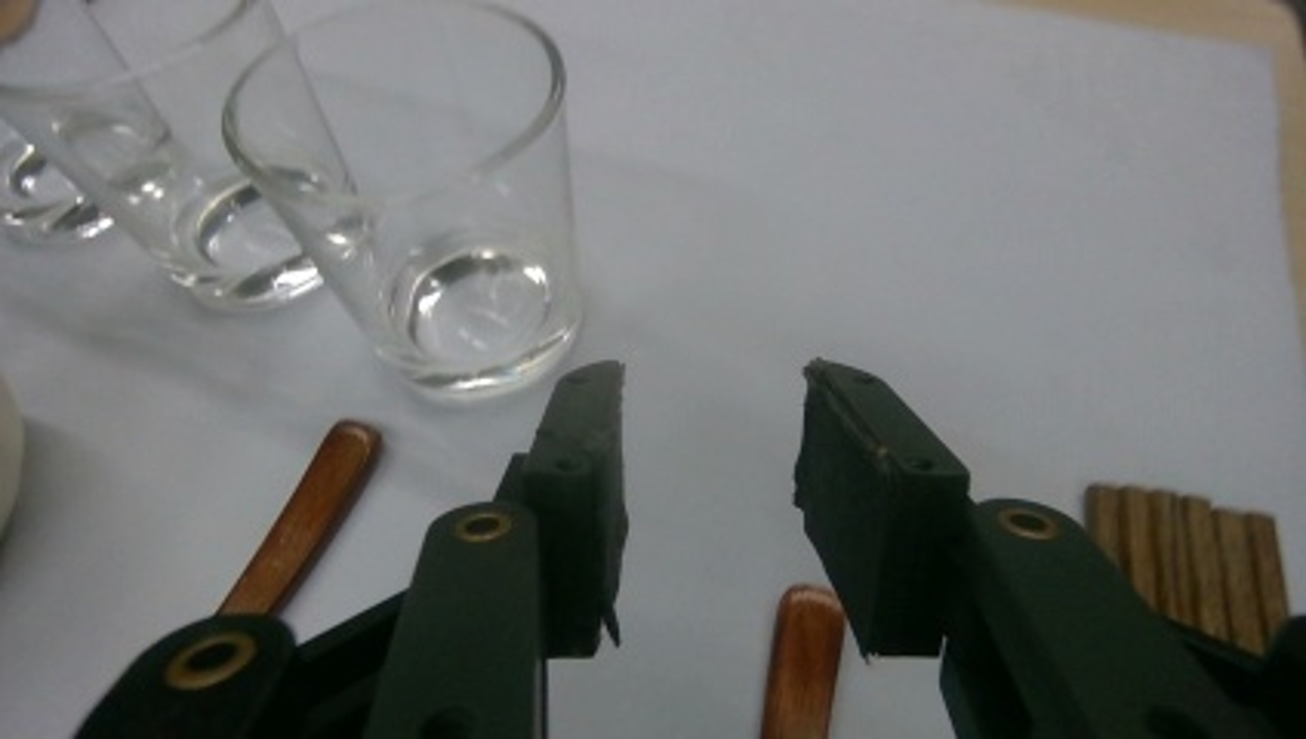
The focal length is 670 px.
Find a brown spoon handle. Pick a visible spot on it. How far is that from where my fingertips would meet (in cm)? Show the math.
Where the fingertips would meet: at (705, 410), depth ≈ 11.2 cm
Brown spoon handle: at (337, 469), depth ≈ 17.9 cm
Forward = object depth - fingertip depth = 17.9 - 11.2 = 6.7 cm
Right of the fingertips ≈ -9.4 cm
Down from the fingertips ≈ 2.0 cm
Straight-line distance = √(forward² + right² + down²) = √(6.7² + (-9.4)² + 2.0²) = 11.7 cm
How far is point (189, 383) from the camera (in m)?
0.204
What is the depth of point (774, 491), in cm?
18.1
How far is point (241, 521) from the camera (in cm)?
17.9
